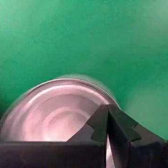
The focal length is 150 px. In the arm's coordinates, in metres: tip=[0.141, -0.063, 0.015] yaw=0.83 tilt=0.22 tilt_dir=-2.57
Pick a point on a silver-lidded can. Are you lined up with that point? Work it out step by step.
Silver-lidded can: at (51, 112)
Spot straight below the gripper: (112, 99)
Offset right in the image ≈ -0.052 m
Offset up in the image ≈ -0.011 m
Image right, in the arm's axes = (cos(yaw), sin(yaw)) = (cos(0.83), sin(0.83)) = (0.675, 0.738)
Image up, in the arm's axes = (-sin(yaw), cos(yaw)) = (-0.738, 0.675)
Move = offset right × image right + offset up × image up = -0.052 × (0.675, 0.738) + (-0.011) × (-0.738, 0.675) = (-0.027, -0.046) m
New position = tip + move = (0.141, -0.063) + (-0.027, -0.046) = (0.114, -0.109) m
Length of the move = √((-0.027)² + (-0.046)²) = 0.053 m
Lined up (within 0.02 m)? 0.053 ≥ 0.02, so no
